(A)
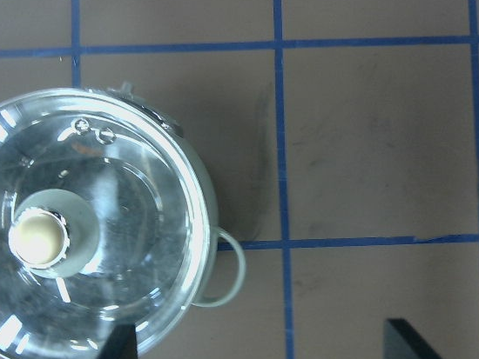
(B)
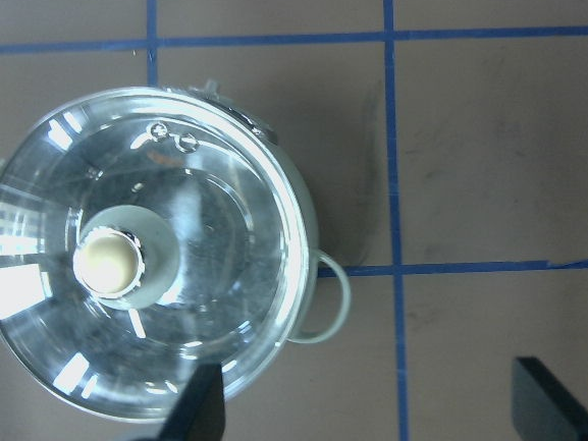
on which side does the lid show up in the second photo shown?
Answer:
Left
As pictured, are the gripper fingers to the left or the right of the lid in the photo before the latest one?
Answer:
Right
